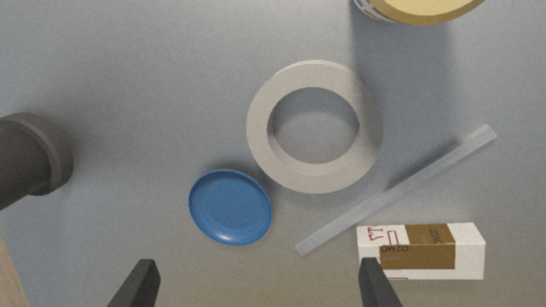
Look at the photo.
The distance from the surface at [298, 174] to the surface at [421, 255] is 127 mm.
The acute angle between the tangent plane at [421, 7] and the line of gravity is 90 degrees.
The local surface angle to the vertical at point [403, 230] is 0 degrees.
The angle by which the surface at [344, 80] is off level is 0 degrees.
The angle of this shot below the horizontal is 65 degrees.
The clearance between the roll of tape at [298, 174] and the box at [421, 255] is 54 mm.
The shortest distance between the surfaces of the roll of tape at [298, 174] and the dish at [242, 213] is 19 mm.
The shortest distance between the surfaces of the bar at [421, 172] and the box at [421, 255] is 7 mm.
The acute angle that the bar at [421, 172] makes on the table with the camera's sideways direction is 43 degrees.
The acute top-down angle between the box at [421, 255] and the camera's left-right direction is 10 degrees.
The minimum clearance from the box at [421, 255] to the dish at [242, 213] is 81 mm.
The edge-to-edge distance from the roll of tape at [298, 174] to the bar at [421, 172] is 31 mm.
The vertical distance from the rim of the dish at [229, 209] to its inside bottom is 11 mm.
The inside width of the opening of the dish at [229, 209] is 84 mm.
